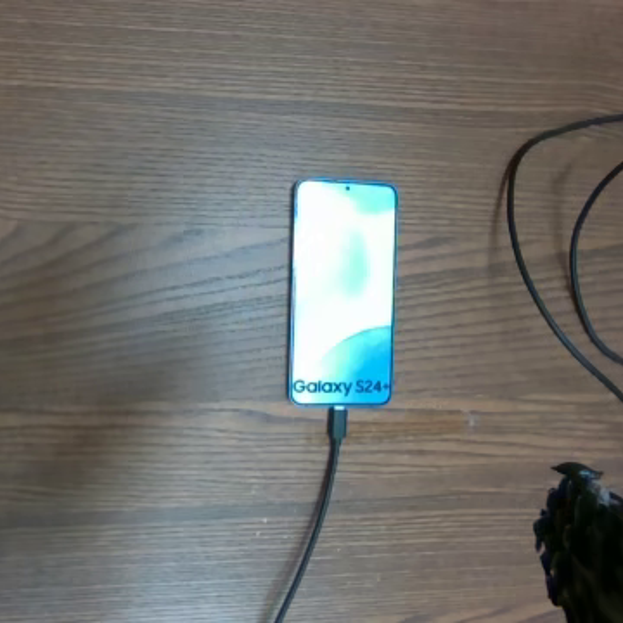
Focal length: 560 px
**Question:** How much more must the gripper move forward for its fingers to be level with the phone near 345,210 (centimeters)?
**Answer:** 31.5 cm from the fingertips.

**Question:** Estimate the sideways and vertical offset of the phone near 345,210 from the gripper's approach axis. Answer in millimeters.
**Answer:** It's 73 mm right and 37 mm down.

